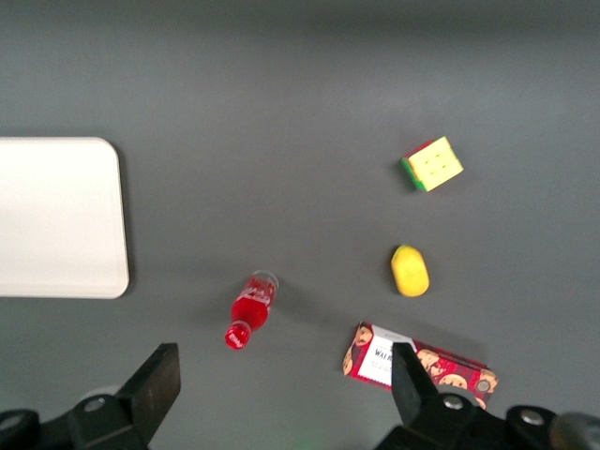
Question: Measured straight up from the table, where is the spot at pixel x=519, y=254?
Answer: It's 0.0 cm up.

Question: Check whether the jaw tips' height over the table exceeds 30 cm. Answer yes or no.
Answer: Yes

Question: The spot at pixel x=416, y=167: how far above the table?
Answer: Its height is 5.7 cm.

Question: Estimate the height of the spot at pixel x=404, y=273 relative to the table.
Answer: Its height is 5.0 cm.

